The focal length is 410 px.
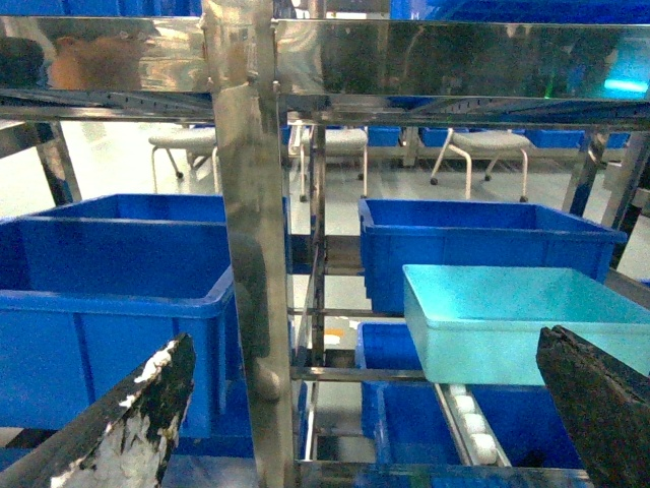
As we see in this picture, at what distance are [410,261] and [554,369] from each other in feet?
2.237

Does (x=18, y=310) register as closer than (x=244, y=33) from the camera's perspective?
No

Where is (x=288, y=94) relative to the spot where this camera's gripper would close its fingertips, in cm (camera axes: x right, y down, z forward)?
(-3.2, -10.8, 12.3)

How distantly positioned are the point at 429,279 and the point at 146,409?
2.344 feet

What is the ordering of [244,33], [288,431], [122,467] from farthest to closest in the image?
1. [288,431]
2. [244,33]
3. [122,467]

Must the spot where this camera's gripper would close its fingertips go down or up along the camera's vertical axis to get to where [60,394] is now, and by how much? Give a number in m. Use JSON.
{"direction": "down", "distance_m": 0.131}

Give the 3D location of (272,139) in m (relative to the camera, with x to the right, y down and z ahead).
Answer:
(-0.034, -0.064, 0.236)

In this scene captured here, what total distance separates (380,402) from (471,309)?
286 millimetres

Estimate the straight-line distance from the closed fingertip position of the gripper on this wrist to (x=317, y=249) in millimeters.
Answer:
931

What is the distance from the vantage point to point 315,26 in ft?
0.686

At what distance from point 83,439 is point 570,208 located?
115.3 cm

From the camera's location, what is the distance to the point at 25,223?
731 millimetres

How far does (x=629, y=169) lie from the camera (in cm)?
94.3

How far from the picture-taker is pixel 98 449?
64 mm

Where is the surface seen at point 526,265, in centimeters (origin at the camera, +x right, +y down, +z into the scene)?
(37.1, 2.7, 77.9)

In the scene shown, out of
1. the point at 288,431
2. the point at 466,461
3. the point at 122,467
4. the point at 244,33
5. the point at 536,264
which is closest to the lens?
the point at 122,467

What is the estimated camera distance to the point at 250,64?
0.709 feet

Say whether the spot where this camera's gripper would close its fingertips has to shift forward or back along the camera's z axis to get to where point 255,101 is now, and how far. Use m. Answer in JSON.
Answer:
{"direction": "forward", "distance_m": 0.125}

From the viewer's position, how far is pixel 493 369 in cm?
55.2

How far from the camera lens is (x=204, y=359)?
1.376 ft

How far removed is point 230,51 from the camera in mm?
213

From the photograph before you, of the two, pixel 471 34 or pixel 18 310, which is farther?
pixel 18 310

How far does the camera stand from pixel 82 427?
6.8 centimetres

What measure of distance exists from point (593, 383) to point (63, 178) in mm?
1164

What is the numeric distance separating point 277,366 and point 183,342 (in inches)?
9.36

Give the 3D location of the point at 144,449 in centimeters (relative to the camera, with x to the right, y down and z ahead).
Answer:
(-3.5, 3.7, 7.7)

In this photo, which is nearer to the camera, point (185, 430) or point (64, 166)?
point (185, 430)
